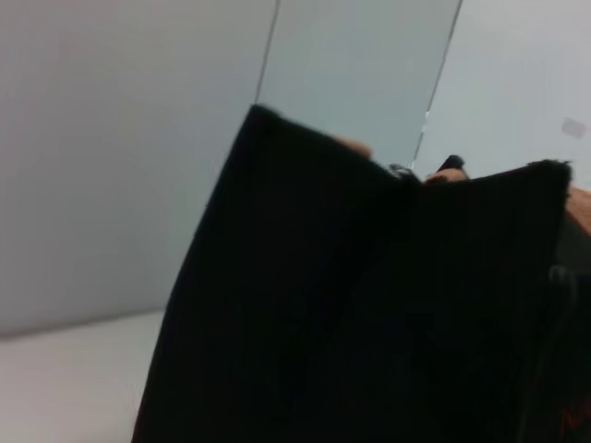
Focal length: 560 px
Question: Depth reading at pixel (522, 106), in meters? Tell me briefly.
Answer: 0.805 metres, roughly.

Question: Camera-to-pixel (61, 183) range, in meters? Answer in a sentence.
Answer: It's about 0.412 metres away.

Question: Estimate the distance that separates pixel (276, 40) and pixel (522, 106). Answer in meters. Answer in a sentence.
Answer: The distance is about 0.439 metres.

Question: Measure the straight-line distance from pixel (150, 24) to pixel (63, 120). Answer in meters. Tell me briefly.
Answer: About 0.096 metres.

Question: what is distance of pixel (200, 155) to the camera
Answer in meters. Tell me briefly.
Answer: Somewhere near 0.510 metres.

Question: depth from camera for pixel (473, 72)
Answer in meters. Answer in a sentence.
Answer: I'd estimate 0.825 metres.

